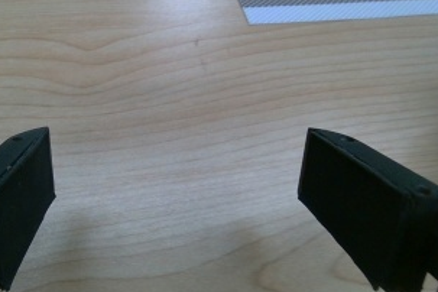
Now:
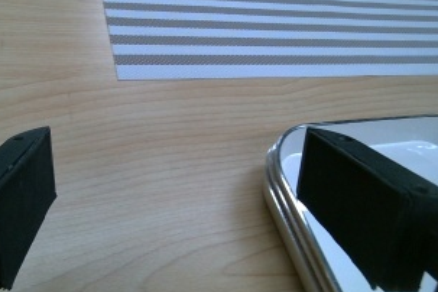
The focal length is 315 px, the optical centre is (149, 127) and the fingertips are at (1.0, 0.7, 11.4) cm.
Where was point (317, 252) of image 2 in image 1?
out of view
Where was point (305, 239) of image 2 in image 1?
out of view
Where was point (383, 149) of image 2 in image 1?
out of view
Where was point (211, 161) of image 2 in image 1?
[385, 118]
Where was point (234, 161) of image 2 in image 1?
[415, 118]
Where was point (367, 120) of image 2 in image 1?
out of view
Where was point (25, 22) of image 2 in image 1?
out of view
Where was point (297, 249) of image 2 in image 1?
out of view
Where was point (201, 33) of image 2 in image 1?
out of view
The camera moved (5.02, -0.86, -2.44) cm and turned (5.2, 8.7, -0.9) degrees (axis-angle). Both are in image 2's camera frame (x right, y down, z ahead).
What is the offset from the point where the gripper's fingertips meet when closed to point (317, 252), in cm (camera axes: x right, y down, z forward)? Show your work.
Same point in image 1: out of view, so can't triangulate
Depth ≈ 13.1 cm
Right of the camera ≈ 7.1 cm
Down from the camera ≈ 5.3 cm
Offset = (right, down, depth) − fingertips = (7.1, 5.3, 13.1) − (1.0, 0.7, 11.4) = (6.1, 4.6, 1.7) cm
Between the fingers? no
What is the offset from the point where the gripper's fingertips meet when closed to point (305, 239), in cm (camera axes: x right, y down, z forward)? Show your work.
Same point in image 1: out of view, so can't triangulate
Depth ≈ 13.8 cm
Right of the camera = (x − centre x) × depth / focal length = (305 − 149) × 13.8 / 315 = 6.8 cm
Down from the camera = (y − centre y) × depth / focal length = (239 − 127) × 13.8 / 315 = 4.9 cm
Offset = (right, down, depth) − fingertips = (6.8, 4.9, 13.8) − (1.0, 0.7, 11.4) = (5.8, 4.2, 2.4) cm
Between the fingers? no
